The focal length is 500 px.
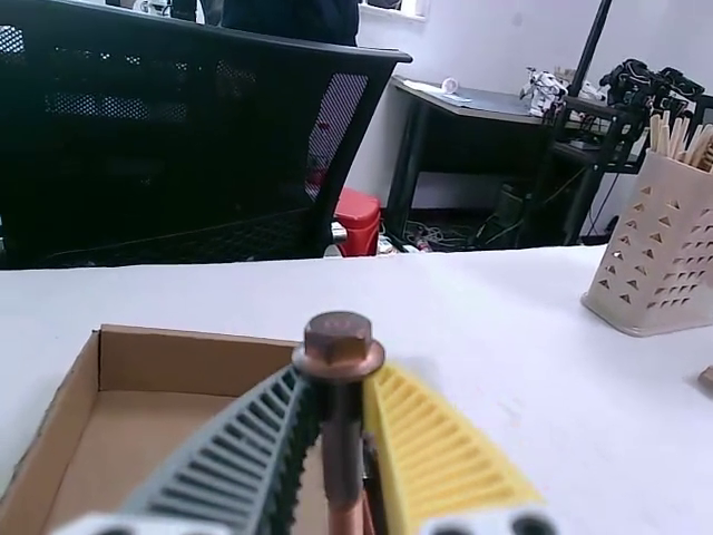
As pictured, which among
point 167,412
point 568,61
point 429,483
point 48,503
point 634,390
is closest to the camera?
point 429,483

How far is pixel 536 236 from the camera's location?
1849 mm

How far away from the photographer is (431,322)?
1.394 ft

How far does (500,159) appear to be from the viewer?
7.085 feet

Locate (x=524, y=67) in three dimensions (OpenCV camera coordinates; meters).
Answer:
(0.727, -0.877, 2.209)

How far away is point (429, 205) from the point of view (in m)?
2.251

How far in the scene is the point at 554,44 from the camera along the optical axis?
7.207ft

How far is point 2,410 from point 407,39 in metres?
2.027

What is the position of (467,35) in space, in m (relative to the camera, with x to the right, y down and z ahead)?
(0.449, -0.956, 2.073)

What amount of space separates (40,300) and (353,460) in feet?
1.137

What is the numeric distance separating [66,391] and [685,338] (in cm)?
48.8

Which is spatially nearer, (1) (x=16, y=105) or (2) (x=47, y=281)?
(2) (x=47, y=281)

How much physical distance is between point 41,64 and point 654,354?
0.622m

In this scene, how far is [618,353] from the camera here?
0.421 meters

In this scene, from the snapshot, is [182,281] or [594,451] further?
[182,281]

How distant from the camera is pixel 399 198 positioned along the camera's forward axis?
205.1cm

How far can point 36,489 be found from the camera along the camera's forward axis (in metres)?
0.216
